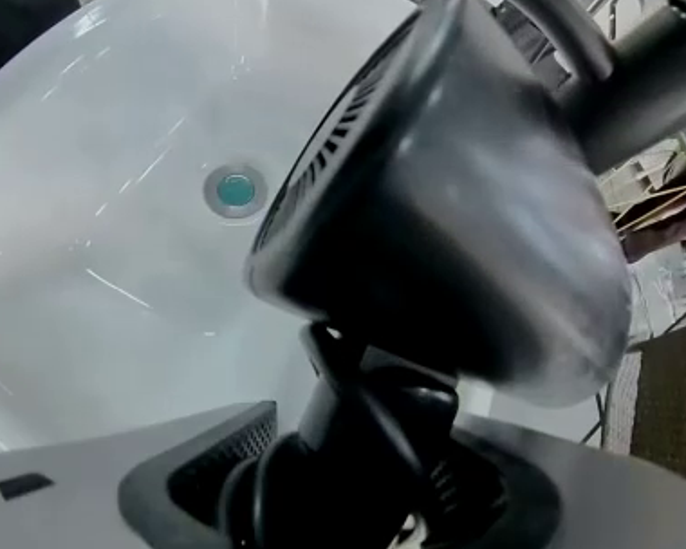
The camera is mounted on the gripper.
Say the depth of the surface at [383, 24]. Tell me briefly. Seen from the camera, the surface at [383, 24] lies at a depth of 237 mm.
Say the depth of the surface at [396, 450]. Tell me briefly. Seen from the camera, the surface at [396, 450] lies at a depth of 66 mm.
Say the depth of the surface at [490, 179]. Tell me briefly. Seen from the camera, the surface at [490, 179] lies at a depth of 49 mm.
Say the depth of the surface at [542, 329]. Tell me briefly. Seen from the camera, the surface at [542, 329] lies at a depth of 63 mm.
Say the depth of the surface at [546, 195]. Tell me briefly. Seen from the camera, the surface at [546, 195] lies at a depth of 51 mm.
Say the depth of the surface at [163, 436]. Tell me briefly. Seen from the camera, the surface at [163, 436] lies at a depth of 66 mm.
